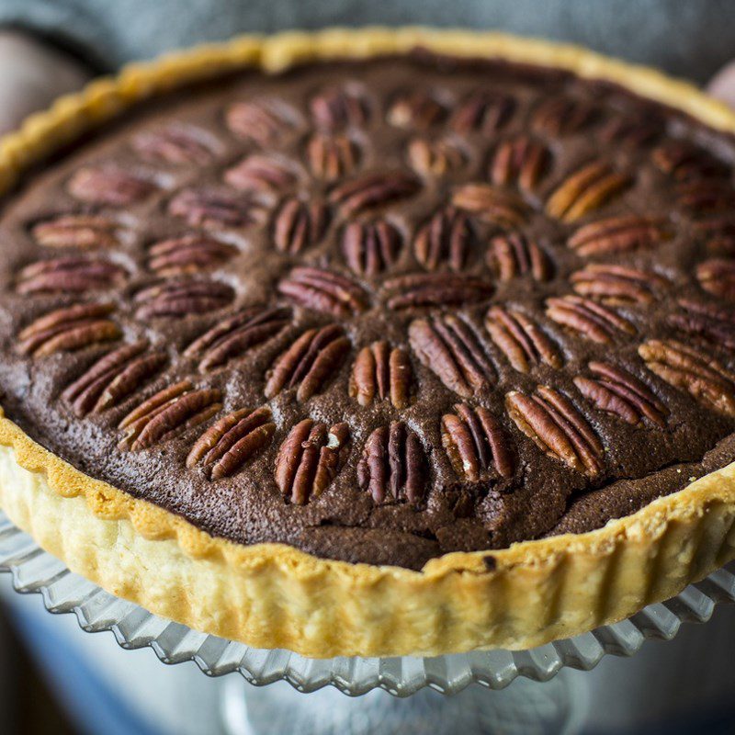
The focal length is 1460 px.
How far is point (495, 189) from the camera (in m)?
0.464
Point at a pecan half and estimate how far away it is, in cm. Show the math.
Pixel: (69, 276)
Opposite edges: (17, 278), (125, 272)
Size in the image = √((125 − 17)² + (278 − 272)²) = 108 px
True size ≈ 3.2 cm
Depth = focal length × true size ÷ size in the image = 1460 × 3.2 ÷ 108 = 43.3 cm
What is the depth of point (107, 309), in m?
0.423
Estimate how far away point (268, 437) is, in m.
0.389
